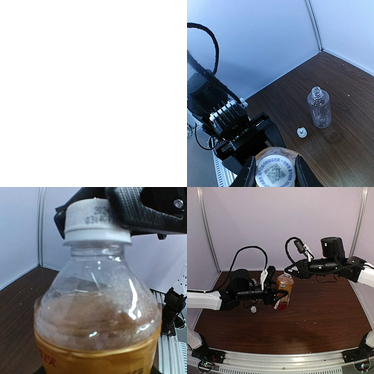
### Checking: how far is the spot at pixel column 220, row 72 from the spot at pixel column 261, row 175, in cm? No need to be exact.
64

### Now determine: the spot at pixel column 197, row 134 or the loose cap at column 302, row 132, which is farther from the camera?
spot at pixel column 197, row 134

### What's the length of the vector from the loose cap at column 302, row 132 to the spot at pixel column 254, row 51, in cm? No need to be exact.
47

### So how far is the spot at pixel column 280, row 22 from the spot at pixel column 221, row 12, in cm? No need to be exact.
31

